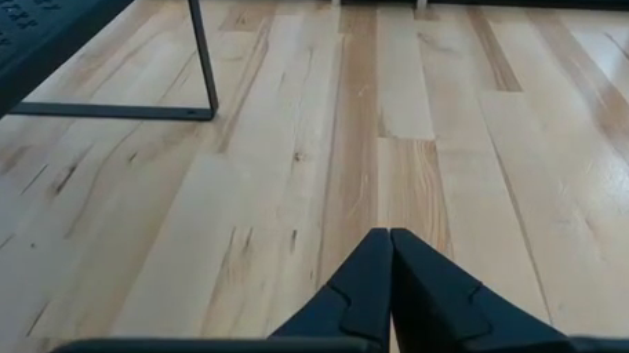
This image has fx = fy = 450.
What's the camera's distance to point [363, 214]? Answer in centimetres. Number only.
29.2

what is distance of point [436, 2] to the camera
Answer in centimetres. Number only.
58.5

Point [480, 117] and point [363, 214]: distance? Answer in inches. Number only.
6.2

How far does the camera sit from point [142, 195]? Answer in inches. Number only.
12.4

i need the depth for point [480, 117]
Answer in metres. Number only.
0.374

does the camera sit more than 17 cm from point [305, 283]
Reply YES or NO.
YES.

